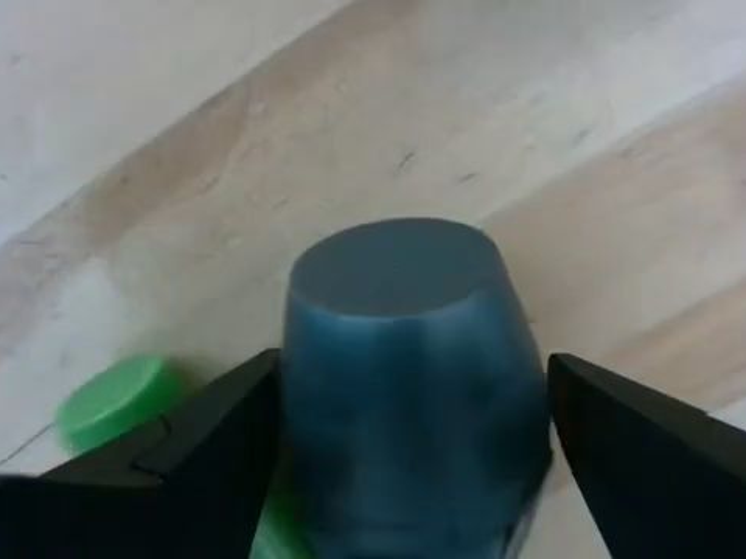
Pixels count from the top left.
A guess about which side of the dark grey tube the green cap at pixel x=117, y=402 is on turned out correct. Which side was guessed, left or right?
Answer: left
Which would survive longer if the image were gradually cropped from the left: the green cap at pixel x=117, y=402 or the dark grey tube?
Answer: the dark grey tube
